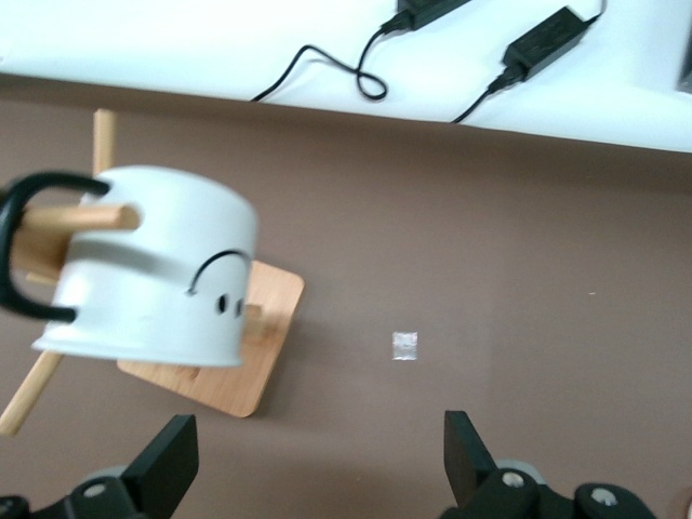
Relative to the gripper, the small pale scrap is on the right.
The forward offset of the small pale scrap from the gripper's fingertips along the approach axis is 28.5 cm.
The wooden block at (231, 389) is located 29.8 cm from the end effector's fingertips.
